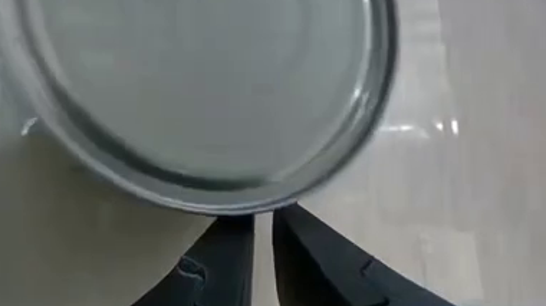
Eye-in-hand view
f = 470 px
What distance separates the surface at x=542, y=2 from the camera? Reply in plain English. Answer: The z-distance from the camera to the surface at x=542, y=2 is 195 mm.
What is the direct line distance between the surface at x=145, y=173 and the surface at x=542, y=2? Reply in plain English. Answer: From the surface at x=145, y=173 to the surface at x=542, y=2 it is 186 mm.
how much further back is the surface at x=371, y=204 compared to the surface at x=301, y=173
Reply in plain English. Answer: The difference in camera distance, the surface at x=371, y=204 minus the surface at x=301, y=173, is 58 mm.
